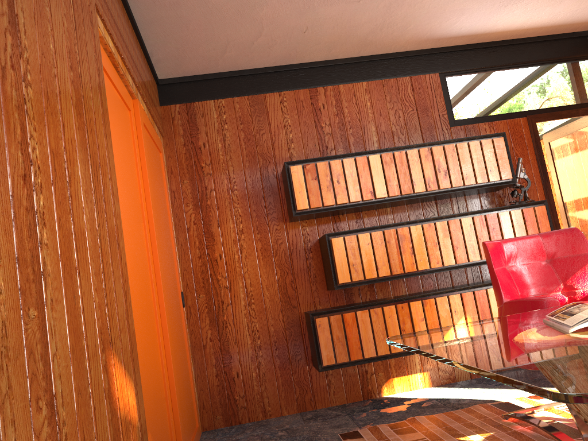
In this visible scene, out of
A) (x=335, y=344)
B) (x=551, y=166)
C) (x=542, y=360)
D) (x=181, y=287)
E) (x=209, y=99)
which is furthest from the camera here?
(x=551, y=166)

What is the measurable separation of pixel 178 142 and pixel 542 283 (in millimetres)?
2615

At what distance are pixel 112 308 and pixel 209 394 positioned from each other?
2.18 meters

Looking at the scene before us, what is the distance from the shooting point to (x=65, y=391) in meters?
1.11

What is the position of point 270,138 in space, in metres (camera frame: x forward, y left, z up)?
(3.88, 0.18, 0.62)

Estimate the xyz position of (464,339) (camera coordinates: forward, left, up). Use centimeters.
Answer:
(159, -53, -37)

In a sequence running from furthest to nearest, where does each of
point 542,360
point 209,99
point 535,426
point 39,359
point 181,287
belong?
point 209,99 → point 181,287 → point 535,426 → point 542,360 → point 39,359

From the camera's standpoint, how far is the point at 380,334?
11.2ft

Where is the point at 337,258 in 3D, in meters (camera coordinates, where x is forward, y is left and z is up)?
(3.47, -0.30, -0.26)

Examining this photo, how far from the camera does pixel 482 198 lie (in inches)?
156

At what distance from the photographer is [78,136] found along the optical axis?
1515mm

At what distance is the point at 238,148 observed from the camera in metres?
3.84

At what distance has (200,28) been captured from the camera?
3220 mm

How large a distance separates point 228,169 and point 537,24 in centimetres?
266

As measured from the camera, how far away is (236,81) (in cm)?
391

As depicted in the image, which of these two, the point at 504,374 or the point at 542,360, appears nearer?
the point at 504,374

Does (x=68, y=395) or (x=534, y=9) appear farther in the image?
(x=534, y=9)

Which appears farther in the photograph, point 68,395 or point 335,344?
point 335,344

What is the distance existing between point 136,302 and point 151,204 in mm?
726

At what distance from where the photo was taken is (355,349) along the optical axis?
3.40 meters

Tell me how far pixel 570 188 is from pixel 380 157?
2.15 meters

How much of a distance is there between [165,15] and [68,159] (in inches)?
76.7

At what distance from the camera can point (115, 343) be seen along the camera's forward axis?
1585mm
